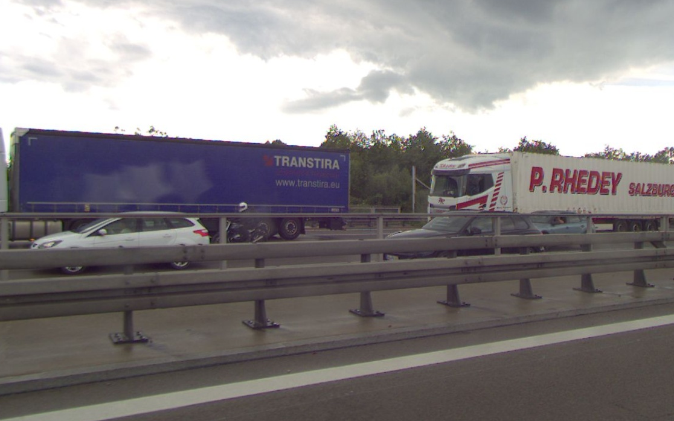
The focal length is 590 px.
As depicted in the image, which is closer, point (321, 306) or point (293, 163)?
point (321, 306)

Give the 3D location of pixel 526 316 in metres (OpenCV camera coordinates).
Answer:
(2.25, 1.21, 7.12)

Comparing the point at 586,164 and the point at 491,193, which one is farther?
the point at 586,164

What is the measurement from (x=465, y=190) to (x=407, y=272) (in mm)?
19084

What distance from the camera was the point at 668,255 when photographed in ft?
31.6

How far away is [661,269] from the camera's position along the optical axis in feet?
34.5

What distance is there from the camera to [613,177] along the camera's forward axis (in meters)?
30.5

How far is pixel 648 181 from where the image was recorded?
32.1 metres

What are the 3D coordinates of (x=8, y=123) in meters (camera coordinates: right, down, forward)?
(-11.16, -2.84, 20.07)

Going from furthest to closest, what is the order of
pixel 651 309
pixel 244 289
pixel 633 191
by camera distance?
pixel 633 191 → pixel 651 309 → pixel 244 289

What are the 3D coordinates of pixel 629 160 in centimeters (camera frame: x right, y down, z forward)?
(1530, -252, 3119)

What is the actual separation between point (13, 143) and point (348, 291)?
17216 mm

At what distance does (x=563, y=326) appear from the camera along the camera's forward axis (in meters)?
6.64

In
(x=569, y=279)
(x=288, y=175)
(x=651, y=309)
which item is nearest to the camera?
(x=651, y=309)

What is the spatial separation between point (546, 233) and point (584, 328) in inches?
84.9

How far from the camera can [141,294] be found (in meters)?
5.30

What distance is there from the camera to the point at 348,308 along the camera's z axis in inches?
263

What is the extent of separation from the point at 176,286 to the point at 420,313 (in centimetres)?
283

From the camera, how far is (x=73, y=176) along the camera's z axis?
21206mm

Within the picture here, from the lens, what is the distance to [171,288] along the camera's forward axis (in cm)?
547

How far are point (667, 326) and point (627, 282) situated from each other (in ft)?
8.55

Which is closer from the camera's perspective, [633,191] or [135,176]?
[135,176]

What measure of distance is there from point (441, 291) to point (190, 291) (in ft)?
12.0
